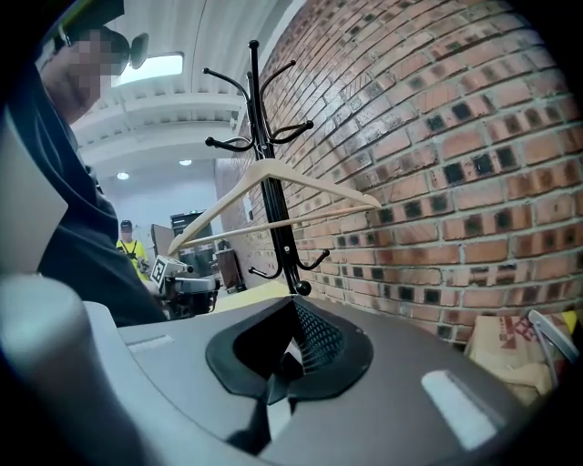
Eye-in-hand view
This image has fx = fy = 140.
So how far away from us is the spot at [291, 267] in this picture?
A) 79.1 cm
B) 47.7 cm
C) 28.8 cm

C

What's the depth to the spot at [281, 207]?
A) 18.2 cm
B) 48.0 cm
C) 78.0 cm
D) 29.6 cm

D

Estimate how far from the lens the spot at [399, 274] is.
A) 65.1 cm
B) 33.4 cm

B

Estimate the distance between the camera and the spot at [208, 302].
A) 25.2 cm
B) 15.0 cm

A

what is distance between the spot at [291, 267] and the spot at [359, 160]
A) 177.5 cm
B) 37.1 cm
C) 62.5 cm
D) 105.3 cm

B

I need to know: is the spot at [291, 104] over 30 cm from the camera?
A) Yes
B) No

A

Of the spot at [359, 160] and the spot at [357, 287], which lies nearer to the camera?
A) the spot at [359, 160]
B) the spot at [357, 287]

A

